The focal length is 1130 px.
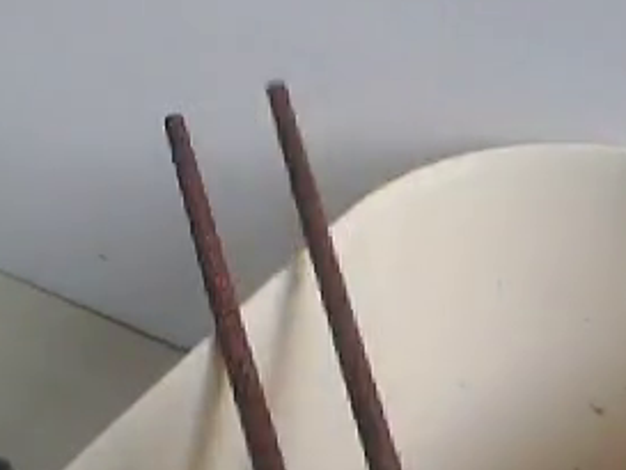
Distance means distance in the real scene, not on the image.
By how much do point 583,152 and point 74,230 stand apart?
22.3 cm

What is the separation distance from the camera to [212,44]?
0.31 meters

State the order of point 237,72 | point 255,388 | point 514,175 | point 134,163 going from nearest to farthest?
point 255,388, point 514,175, point 237,72, point 134,163

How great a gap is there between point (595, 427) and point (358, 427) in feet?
0.28

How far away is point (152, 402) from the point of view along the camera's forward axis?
0.21 metres

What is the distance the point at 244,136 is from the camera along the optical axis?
329 millimetres

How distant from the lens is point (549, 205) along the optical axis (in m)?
0.26

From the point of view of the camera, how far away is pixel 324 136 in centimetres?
30.8

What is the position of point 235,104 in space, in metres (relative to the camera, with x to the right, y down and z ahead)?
(-0.022, -0.037, 0.323)

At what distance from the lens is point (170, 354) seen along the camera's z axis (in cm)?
42.4

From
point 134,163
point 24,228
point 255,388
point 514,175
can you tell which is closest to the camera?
point 255,388

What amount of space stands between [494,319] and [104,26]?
5.75 inches

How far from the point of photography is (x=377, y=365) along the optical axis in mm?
264

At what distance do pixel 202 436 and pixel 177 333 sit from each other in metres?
0.20

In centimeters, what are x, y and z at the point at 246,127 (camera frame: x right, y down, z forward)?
(-1.9, -3.1, 32.5)

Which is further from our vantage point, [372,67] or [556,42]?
[372,67]

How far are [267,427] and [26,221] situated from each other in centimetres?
24.6

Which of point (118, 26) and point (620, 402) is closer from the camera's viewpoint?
point (620, 402)

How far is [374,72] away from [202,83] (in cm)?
6.3

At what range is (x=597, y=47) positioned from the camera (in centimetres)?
24.2

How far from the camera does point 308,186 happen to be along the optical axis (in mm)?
305

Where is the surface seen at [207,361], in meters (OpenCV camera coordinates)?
(-0.020, 0.024, 0.218)

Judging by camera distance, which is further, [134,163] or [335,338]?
[134,163]
